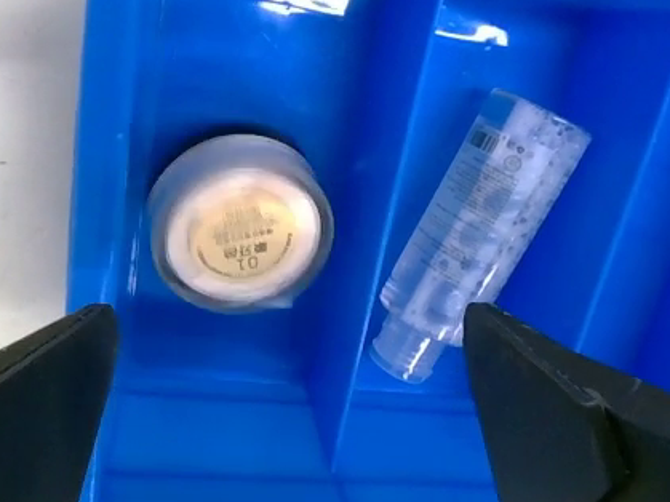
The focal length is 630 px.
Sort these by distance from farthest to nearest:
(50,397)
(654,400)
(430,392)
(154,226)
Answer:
(430,392), (154,226), (50,397), (654,400)

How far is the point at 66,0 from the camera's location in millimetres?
210

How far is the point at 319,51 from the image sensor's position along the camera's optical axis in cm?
22.6

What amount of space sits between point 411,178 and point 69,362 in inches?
6.50

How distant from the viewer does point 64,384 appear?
0.116 meters

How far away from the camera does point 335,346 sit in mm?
237

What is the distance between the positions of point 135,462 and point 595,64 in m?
0.220

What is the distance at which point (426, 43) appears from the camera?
0.180m

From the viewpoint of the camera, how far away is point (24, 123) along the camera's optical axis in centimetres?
22.2

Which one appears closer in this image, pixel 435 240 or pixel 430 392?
pixel 435 240

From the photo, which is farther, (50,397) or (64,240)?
(64,240)

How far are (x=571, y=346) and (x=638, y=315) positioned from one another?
0.087m

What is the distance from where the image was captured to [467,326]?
0.484 feet

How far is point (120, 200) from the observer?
0.511 ft

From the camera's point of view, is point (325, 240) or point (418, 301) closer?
point (325, 240)

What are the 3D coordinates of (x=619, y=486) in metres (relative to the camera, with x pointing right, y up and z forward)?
(0.034, -0.028, 0.076)

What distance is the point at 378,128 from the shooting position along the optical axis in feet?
0.698

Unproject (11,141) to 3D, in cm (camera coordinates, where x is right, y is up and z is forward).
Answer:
(-11.8, 4.0, 22.3)

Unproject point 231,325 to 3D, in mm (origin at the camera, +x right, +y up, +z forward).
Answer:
(-44, -31, 261)

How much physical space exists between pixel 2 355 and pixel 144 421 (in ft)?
0.459

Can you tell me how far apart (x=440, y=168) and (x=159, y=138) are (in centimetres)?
11.0

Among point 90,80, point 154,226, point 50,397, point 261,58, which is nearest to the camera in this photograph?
point 50,397

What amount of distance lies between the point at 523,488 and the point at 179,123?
170 mm
